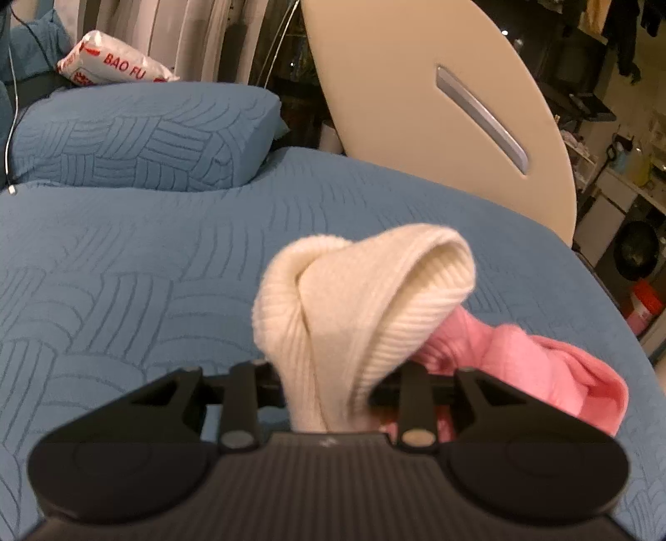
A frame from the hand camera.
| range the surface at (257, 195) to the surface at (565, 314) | 466 millimetres |
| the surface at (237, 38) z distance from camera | 1077 millimetres |
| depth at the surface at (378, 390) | 93 millimetres |
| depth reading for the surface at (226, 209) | 338 millimetres |
